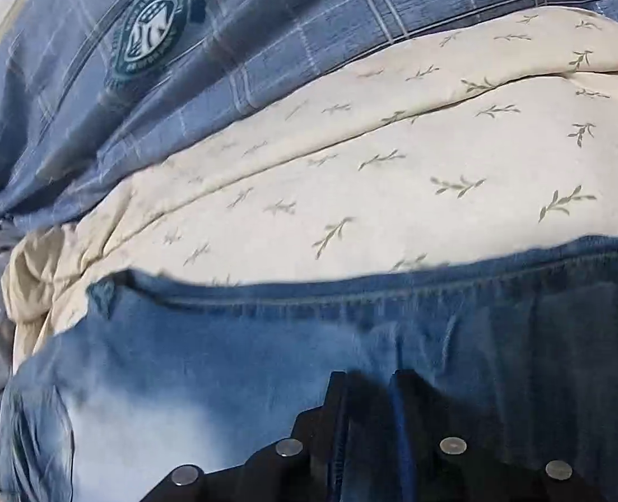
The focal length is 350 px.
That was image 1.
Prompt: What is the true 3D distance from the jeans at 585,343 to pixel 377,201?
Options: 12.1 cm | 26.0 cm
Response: 12.1 cm

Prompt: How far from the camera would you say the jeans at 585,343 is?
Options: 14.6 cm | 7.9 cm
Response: 7.9 cm

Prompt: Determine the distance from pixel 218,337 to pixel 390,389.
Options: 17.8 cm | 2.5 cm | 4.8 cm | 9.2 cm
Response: 9.2 cm

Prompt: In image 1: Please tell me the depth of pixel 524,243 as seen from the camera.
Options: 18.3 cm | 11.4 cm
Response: 11.4 cm

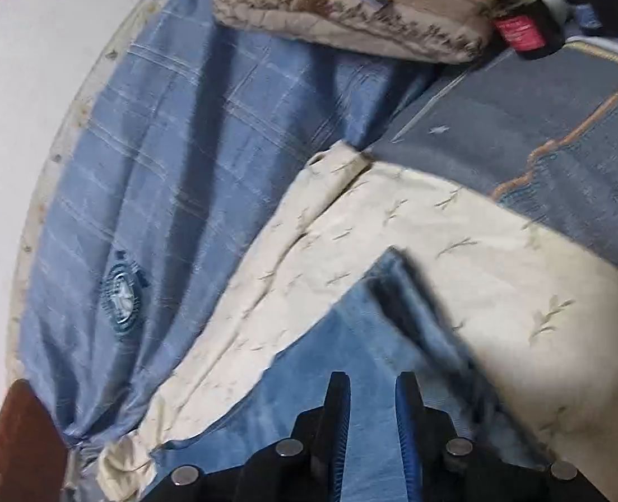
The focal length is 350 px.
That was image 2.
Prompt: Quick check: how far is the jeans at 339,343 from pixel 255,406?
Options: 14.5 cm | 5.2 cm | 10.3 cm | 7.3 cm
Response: 10.3 cm

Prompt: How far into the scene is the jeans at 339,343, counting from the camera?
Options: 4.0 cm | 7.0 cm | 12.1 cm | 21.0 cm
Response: 21.0 cm

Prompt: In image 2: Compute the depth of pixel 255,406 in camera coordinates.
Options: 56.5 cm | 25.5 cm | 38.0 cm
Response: 25.5 cm

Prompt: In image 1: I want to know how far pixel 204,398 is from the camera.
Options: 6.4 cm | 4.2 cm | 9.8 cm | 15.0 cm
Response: 15.0 cm

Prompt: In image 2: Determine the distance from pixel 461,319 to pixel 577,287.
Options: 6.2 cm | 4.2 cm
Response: 6.2 cm

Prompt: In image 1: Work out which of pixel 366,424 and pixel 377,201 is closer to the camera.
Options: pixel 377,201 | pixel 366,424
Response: pixel 366,424

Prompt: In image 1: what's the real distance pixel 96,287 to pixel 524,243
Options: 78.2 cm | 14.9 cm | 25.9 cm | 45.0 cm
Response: 25.9 cm

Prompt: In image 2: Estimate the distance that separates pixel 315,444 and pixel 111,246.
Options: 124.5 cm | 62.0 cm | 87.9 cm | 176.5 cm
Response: 62.0 cm

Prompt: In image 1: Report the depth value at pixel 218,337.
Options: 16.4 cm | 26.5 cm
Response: 16.4 cm

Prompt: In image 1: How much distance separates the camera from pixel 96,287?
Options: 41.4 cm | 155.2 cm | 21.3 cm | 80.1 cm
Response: 21.3 cm

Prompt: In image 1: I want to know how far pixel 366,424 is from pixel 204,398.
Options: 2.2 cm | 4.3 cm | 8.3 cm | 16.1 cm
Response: 8.3 cm

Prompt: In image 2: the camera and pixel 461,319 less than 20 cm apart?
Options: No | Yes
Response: Yes

